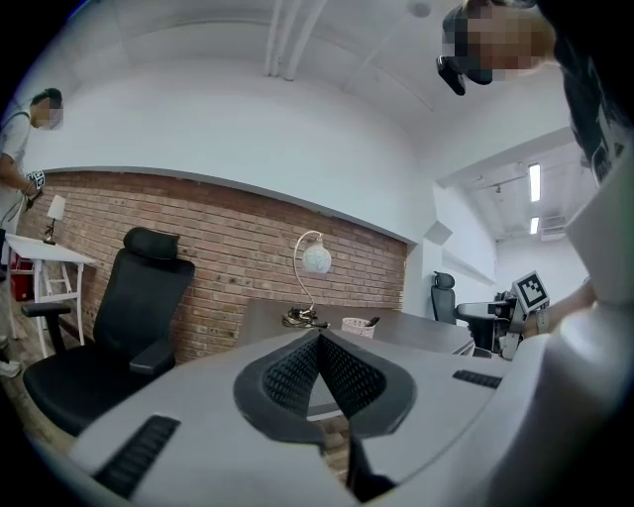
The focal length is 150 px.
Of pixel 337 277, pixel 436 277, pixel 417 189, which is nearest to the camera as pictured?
pixel 337 277

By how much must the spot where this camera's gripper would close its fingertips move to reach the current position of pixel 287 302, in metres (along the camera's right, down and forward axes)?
(-0.199, 0.272, 0.833)

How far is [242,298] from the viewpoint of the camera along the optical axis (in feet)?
2.798

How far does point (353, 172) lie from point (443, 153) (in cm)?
123.0

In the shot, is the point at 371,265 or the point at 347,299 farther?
the point at 371,265

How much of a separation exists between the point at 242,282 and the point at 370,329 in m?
0.796

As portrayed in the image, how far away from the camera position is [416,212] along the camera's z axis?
1.381 metres

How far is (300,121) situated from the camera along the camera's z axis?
0.984 meters

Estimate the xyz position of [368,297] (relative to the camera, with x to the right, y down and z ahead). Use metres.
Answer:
(0.435, 0.381, 1.207)

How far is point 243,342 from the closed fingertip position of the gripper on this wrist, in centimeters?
36.1

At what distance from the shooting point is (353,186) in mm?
1091

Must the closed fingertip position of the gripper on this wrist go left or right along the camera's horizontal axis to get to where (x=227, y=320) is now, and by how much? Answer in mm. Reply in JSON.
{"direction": "left", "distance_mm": 564}

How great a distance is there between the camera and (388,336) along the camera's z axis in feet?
1.802

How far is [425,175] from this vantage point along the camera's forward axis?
4.399 feet

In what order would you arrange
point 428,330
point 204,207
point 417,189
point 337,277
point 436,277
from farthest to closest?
point 417,189
point 436,277
point 337,277
point 204,207
point 428,330

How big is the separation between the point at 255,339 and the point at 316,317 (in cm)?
29.0

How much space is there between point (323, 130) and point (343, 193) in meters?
0.617

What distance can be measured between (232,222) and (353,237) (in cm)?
90.7

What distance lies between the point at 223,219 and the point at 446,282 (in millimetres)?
1971

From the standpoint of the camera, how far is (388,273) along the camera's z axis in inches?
52.12

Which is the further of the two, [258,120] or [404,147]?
[404,147]

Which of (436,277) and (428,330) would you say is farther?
(436,277)

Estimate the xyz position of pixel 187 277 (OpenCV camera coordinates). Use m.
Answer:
(-0.690, 0.133, 0.648)

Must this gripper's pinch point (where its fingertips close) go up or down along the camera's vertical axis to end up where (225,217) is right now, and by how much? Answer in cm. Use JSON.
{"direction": "up", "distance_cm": 28.3}

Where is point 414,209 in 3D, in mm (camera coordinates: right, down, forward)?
(1030, -461, 1382)

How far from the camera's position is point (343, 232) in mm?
1176

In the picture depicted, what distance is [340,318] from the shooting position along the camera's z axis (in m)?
0.768
